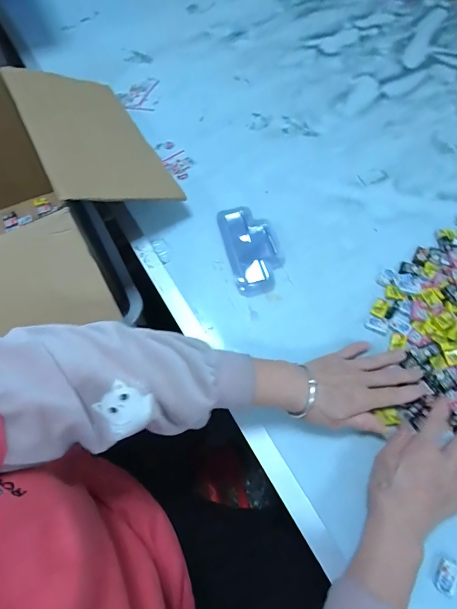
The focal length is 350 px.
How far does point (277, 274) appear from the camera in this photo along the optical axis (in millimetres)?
490

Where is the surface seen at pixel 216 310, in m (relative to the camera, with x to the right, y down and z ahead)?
(-0.017, 0.007, 0.469)

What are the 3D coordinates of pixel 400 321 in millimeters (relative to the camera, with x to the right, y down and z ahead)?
(221, 21, 447)

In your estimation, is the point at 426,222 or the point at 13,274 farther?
the point at 426,222

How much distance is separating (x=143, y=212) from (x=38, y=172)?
30.8 centimetres

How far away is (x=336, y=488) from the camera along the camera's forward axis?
380 mm

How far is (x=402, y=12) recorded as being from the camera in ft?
2.485

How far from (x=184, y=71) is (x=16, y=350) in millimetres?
651

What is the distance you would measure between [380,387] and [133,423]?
0.273m

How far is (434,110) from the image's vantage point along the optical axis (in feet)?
2.061

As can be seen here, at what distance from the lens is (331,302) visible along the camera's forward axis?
0.466 meters

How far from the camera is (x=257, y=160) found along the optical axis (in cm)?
58.4

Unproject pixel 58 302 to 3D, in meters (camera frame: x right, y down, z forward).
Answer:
(-0.203, -0.003, 0.416)

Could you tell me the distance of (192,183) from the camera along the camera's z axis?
1.864 feet

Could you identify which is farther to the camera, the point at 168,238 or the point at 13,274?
the point at 168,238

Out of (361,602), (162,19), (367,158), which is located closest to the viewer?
(361,602)

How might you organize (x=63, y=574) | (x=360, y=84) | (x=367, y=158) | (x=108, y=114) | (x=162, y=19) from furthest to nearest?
1. (x=162, y=19)
2. (x=360, y=84)
3. (x=367, y=158)
4. (x=108, y=114)
5. (x=63, y=574)

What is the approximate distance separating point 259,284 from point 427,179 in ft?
1.080

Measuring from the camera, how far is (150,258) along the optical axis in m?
0.500

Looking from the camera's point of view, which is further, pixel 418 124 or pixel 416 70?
pixel 416 70

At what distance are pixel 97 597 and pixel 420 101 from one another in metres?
0.824

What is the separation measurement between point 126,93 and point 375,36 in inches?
21.10

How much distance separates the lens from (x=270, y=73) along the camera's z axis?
26.89 inches
